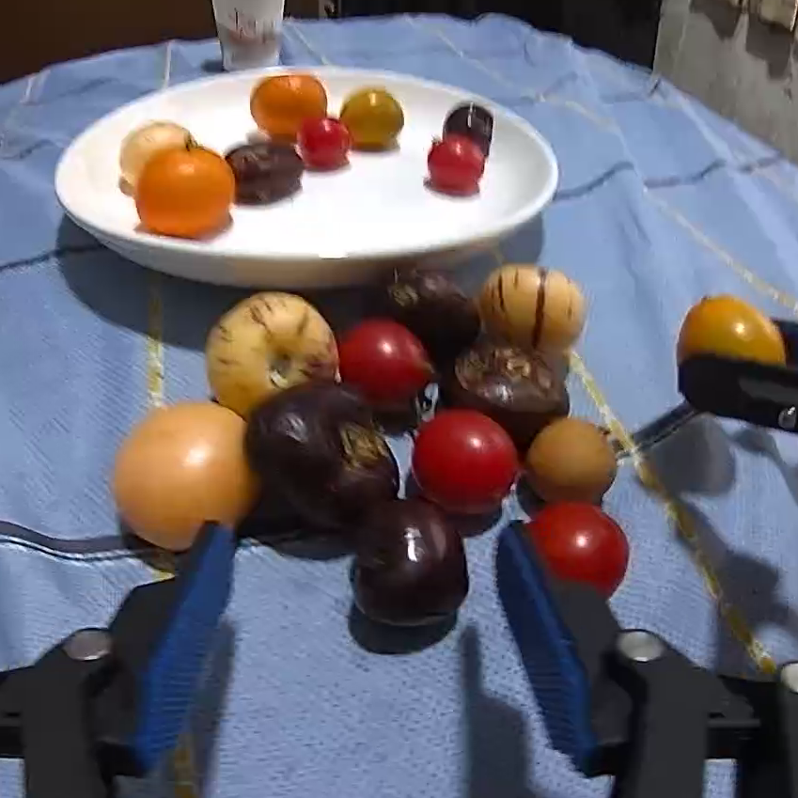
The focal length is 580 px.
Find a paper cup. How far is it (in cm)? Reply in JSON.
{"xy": [247, 11], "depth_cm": 42.3}
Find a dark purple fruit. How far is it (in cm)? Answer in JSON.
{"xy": [409, 550], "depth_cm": 13.3}
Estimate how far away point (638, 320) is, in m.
0.233
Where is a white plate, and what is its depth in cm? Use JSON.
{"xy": [372, 214], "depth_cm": 27.0}
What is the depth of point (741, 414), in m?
0.134
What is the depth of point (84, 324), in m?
0.220
